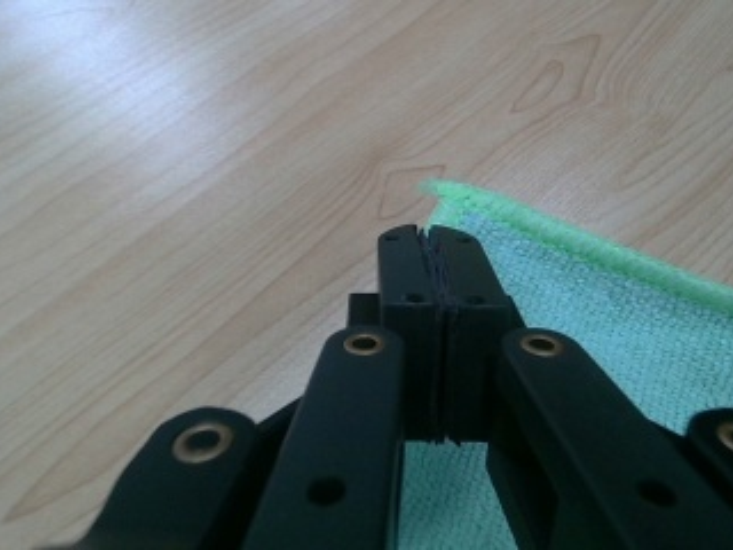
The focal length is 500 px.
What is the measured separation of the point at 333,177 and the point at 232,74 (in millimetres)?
70

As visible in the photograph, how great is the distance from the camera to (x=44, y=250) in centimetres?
16.4

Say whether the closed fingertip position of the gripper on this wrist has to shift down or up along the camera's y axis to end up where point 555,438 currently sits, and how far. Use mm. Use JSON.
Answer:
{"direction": "down", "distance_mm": 18}

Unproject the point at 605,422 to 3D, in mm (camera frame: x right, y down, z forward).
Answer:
(30, 18, 60)

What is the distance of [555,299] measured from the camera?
0.450 feet

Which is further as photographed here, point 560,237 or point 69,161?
point 69,161

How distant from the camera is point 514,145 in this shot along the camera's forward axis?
0.572ft

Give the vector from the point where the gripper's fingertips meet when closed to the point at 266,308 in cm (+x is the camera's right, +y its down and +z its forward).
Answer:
(-4.5, 0.8, 3.8)

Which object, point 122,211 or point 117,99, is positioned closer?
point 122,211

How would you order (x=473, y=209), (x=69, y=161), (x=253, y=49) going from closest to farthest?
(x=473, y=209) → (x=69, y=161) → (x=253, y=49)

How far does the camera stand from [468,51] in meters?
0.201

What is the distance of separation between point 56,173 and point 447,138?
0.458 feet

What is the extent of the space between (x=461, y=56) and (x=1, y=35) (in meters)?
0.198

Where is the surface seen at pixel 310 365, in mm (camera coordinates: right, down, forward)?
(-15, 25, 139)

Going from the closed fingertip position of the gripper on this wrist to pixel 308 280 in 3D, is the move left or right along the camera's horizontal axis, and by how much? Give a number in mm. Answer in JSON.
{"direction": "left", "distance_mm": 33}

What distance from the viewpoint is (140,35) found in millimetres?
217

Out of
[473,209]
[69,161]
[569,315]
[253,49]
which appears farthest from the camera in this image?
[253,49]

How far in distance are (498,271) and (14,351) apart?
0.464 ft

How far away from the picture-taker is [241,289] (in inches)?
6.00

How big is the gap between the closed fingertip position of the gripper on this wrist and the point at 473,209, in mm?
59

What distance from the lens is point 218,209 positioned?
0.168 m

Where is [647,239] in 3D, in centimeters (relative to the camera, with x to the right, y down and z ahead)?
(8.9, -1.1, 15.2)

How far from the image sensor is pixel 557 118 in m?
0.180

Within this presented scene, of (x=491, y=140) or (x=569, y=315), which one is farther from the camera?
(x=491, y=140)

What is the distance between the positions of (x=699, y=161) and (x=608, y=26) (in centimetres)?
7.7

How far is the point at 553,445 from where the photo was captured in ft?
0.195

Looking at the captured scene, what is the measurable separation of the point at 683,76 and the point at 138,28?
0.227 metres
